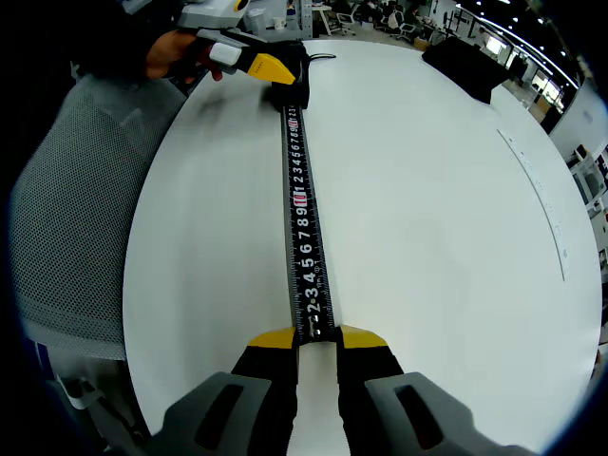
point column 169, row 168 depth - 20 centimeters
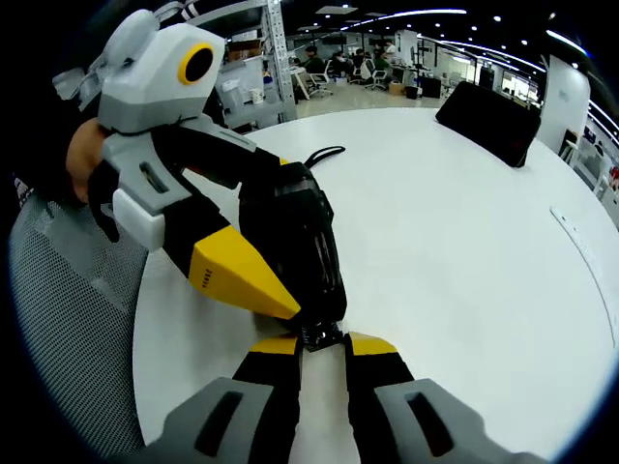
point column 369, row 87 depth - 371 centimeters
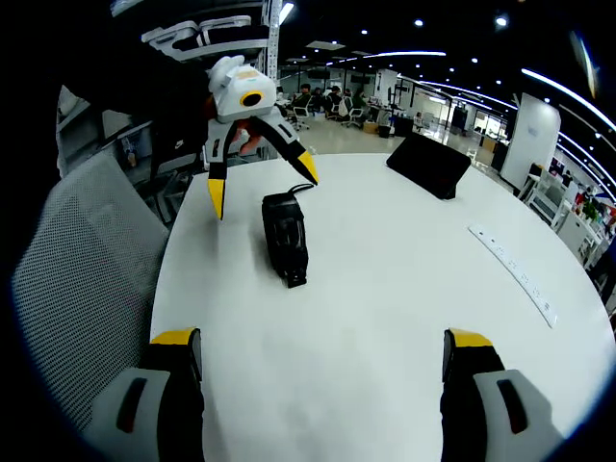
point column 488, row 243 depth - 32 centimeters
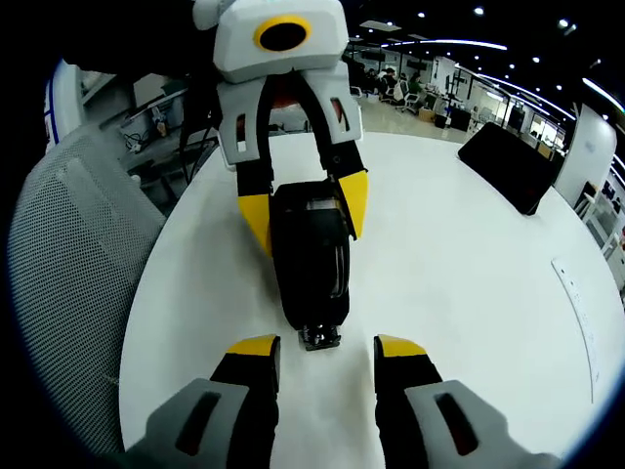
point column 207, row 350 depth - 13 centimeters
